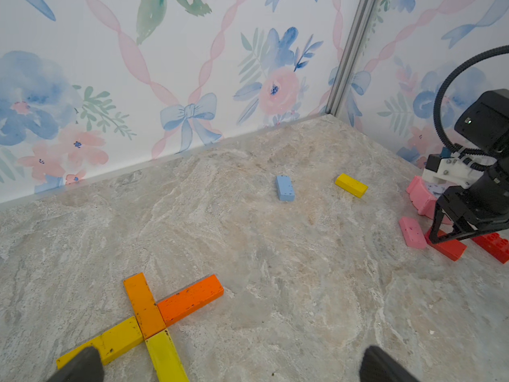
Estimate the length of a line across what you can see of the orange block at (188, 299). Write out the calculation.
Actual span ~ 8.5 cm
Edge pixels: (162, 315), (219, 282)
Span in pixels = sqrt((219 - 162)**2 + (315 - 282)**2) = 66 px
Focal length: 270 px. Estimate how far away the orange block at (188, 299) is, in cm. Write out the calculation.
Distance = focal length * actual span / span in pixels = 270 * 8.5 / 66 = 34.8 cm
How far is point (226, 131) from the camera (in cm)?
69.7
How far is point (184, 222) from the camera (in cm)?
47.9
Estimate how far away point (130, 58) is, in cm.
48.2
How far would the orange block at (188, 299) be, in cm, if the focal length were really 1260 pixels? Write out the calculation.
Distance = focal length * actual span / span in pixels = 1260 * 8.5 / 66 = 162.3 cm
